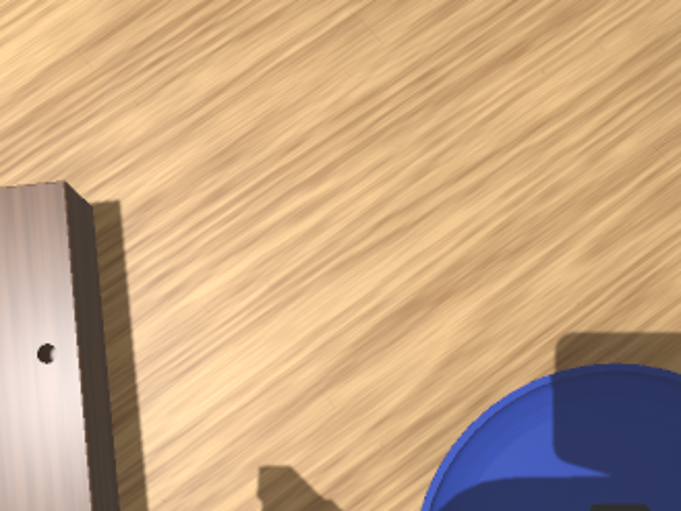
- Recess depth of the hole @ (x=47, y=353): 0.8 cm
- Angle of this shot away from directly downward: 11°
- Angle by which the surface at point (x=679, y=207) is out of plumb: 90°
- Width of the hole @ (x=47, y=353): 0.6 cm
